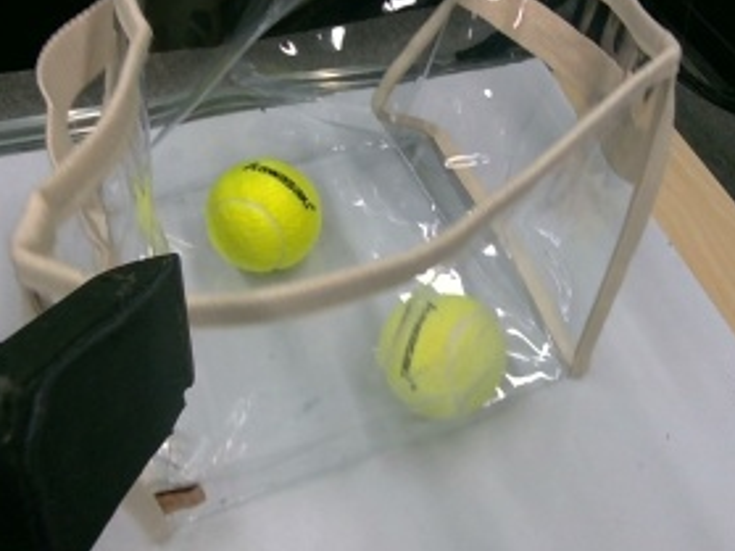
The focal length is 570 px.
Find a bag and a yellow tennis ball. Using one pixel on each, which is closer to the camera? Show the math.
Bag: at (467, 114), depth ≈ 45.1 cm
Yellow tennis ball: at (264, 204), depth ≈ 32.1 cm
Compare the depths: 32.1 < 45.1
Closer to the camera: yellow tennis ball
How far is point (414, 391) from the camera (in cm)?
28.4
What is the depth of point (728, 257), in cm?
43.0
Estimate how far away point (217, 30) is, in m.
0.272
